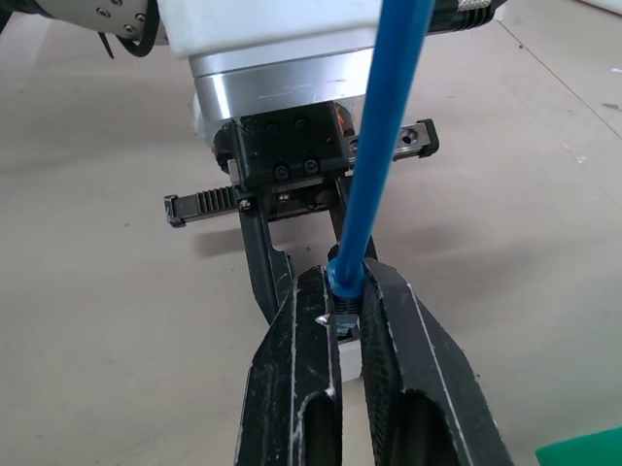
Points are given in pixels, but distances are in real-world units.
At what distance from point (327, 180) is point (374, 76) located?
7.3 centimetres

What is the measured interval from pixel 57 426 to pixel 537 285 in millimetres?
191

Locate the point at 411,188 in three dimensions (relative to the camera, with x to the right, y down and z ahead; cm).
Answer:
(5.2, -2.2, 19.1)

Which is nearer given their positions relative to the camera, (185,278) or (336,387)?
(336,387)

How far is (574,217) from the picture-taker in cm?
18.8

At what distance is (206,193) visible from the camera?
5.93 inches

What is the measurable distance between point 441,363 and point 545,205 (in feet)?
0.55

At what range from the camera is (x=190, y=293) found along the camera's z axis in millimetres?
156

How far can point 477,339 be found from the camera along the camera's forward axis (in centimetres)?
14.7

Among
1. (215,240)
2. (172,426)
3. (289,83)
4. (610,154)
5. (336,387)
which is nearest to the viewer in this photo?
(336,387)

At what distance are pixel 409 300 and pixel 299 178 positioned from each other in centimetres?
6.2

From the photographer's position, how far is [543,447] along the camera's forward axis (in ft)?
0.41

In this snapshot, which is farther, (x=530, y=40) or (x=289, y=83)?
(x=530, y=40)

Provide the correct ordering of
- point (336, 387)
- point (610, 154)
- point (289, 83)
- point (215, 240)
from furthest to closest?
1. point (610, 154)
2. point (215, 240)
3. point (289, 83)
4. point (336, 387)

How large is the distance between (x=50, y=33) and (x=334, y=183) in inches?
10.52

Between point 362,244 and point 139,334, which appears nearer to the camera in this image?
point 362,244

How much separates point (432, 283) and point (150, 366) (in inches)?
4.55

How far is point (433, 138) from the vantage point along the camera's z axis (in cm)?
15.2

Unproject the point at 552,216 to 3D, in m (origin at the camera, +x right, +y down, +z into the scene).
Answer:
(0.122, -0.008, 0.187)

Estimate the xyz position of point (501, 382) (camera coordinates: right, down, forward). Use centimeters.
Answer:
(7.0, 5.4, 13.7)

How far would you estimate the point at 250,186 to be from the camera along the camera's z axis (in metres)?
0.12

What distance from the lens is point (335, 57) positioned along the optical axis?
9.8 cm

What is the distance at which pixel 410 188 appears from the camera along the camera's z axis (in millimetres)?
191
